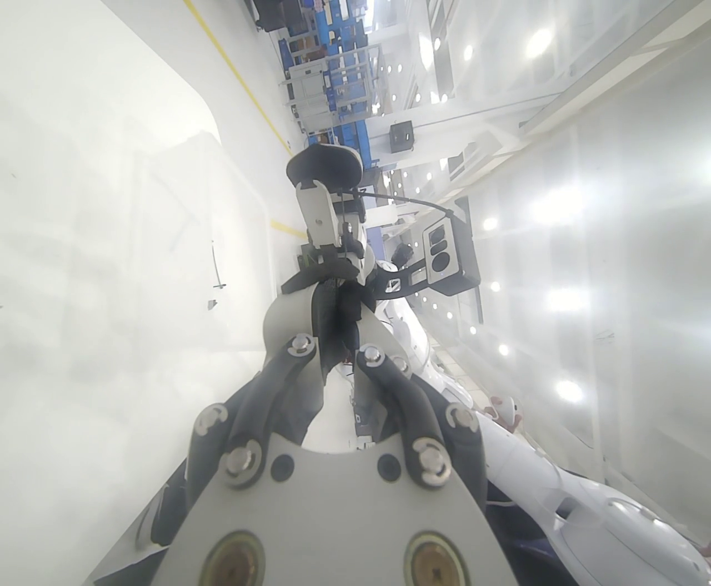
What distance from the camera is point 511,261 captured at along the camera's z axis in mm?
5998

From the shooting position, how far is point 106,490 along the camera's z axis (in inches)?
8.95

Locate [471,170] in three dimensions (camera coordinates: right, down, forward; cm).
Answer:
(362.0, -338.8, 694.4)

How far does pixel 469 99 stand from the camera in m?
6.183

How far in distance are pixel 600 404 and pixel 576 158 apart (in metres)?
4.547

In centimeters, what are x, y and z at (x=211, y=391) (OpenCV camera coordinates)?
(-20.4, 15.8, 38.8)

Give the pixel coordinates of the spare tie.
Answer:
(216, 267)

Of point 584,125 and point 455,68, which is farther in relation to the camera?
point 455,68

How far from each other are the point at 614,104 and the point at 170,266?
6659mm

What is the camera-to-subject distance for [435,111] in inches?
249.49

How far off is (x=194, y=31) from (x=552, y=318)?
6851 millimetres

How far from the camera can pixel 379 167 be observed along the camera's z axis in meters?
6.893

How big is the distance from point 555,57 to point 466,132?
2131 mm

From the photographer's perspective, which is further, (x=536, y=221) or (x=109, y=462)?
(x=536, y=221)

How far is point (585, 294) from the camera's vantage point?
4.528m

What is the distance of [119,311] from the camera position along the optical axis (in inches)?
10.82

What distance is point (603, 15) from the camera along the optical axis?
388.9cm

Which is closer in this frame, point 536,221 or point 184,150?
point 184,150
